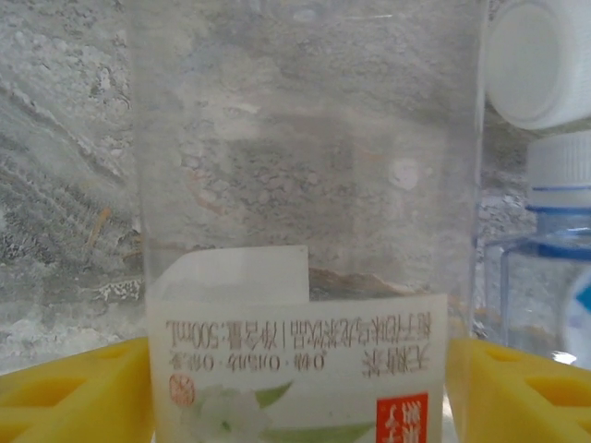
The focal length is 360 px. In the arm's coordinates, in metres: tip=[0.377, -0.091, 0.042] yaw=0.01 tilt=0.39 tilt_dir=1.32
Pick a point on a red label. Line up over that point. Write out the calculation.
Red label: at (401, 420)
Where the gripper would land: (305, 358)
Offset right in the picture: about 0.017 m
Offset up in the picture: about -0.004 m
Picture right, in the arm's axes = (cos(yaw), sin(yaw)) = (cos(0.01), sin(0.01)) = (1.000, 0.010)
Picture up, in the arm's axes = (-sin(yaw), cos(yaw)) = (-0.010, 1.000)
Move = offset right * picture right + offset up * picture up = 0.017 * (1.000, 0.010) + (-0.004) * (-0.010, 1.000) = (0.017, -0.004) m
New position = tip + move = (0.377, -0.091) + (0.017, -0.004) = (0.394, -0.095) m
Distance to move = sqrt(0.017^2 + (-0.004)^2) = 0.017 m
Already lined up (within 0.02 m)? 0.017 < 0.02, so yes
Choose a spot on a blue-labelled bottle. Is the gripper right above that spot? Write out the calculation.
Blue-labelled bottle: at (536, 271)
Where the gripper would land: (305, 358)
Offset right in the picture: about 0.082 m
Offset up in the picture: about 0.015 m
Picture right, in the arm's axes = (cos(yaw), sin(yaw)) = (cos(0.01), sin(0.01)) = (1.000, 0.010)
Picture up, in the arm's axes = (-sin(yaw), cos(yaw)) = (-0.010, 1.000)
Move = offset right * picture right + offset up * picture up = 0.082 * (1.000, 0.010) + 0.015 * (-0.010, 1.000) = (0.082, 0.016) m
New position = tip + move = (0.377, -0.091) + (0.082, 0.016) = (0.459, -0.075) m
Distance to move = sqrt(0.082^2 + 0.016^2) = 0.084 m
Lined up (within 0.02 m)? 0.084 >= 0.02, so no
